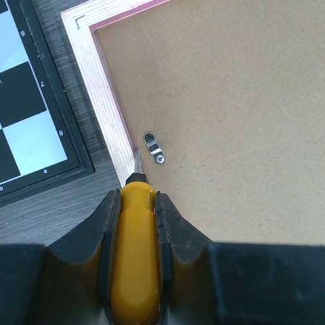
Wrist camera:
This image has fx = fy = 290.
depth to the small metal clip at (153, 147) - 206 mm
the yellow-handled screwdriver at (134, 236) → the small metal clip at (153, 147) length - 121 mm
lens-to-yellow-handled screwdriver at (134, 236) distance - 89 mm
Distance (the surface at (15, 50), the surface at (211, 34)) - 132 mm
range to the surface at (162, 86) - 203 mm
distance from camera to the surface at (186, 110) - 204 mm
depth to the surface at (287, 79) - 201 mm
